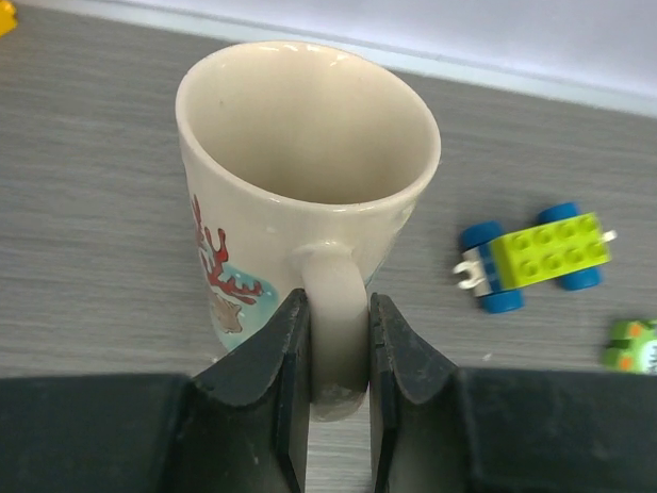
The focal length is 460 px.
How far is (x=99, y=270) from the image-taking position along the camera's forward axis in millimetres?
298

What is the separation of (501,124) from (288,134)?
228 mm

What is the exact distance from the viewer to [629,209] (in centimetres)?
35.5

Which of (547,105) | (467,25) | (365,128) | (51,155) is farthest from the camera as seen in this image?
(547,105)

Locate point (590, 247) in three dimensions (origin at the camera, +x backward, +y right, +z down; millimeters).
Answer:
(-269, 157, 1)

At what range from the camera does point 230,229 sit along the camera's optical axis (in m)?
0.145

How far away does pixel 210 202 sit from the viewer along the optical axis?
143mm

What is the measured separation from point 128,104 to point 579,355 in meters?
0.367

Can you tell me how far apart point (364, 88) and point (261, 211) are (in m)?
0.076

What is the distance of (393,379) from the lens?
0.082 meters

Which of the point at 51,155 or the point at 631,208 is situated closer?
the point at 51,155

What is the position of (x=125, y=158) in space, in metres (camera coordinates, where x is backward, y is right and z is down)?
(-0.314, -0.137, -0.060)

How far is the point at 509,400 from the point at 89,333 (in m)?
0.305

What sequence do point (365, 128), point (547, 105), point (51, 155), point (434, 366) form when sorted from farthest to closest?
point (547, 105), point (51, 155), point (365, 128), point (434, 366)

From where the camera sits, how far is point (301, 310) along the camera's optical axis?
128 mm

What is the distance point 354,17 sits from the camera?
341mm

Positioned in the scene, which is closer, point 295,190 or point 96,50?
point 295,190

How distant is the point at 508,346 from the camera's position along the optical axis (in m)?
0.320

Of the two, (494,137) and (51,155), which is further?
(494,137)

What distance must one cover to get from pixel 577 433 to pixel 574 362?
1.123 ft

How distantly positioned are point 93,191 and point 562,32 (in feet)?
1.152

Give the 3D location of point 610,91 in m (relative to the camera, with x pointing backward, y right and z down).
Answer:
(-0.376, 0.237, -0.131)

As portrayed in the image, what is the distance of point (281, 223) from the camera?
0.442ft
